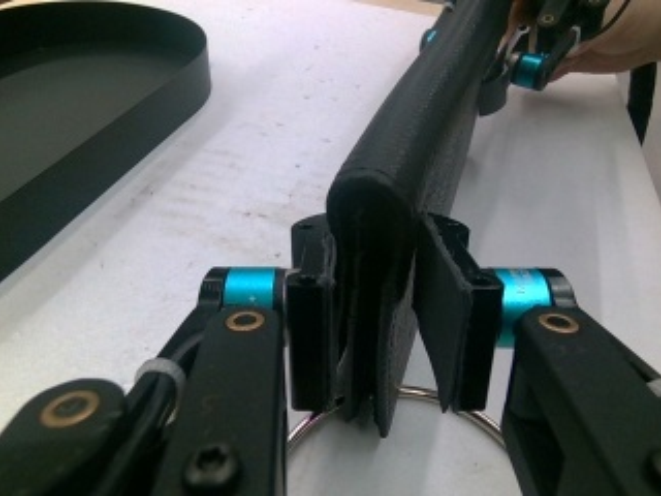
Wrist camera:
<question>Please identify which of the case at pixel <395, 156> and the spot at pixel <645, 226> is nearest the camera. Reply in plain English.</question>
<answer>Of the case at pixel <395, 156> and the spot at pixel <645, 226>, the shallower in depth is the case at pixel <395, 156>.</answer>
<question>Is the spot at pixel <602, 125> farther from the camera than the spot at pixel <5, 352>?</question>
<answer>Yes.</answer>
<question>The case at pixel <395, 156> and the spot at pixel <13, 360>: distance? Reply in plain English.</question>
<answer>The real-world distance between the case at pixel <395, 156> and the spot at pixel <13, 360> is approximately 5.9 in.</answer>
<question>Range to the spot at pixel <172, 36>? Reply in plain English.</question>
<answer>Along the camera's viewing axis, the spot at pixel <172, 36> is 12.8 in out.</answer>
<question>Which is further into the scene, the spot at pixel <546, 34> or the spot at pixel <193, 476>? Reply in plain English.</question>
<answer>For the spot at pixel <546, 34> versus the spot at pixel <193, 476>, the deeper object is the spot at pixel <546, 34>.</answer>
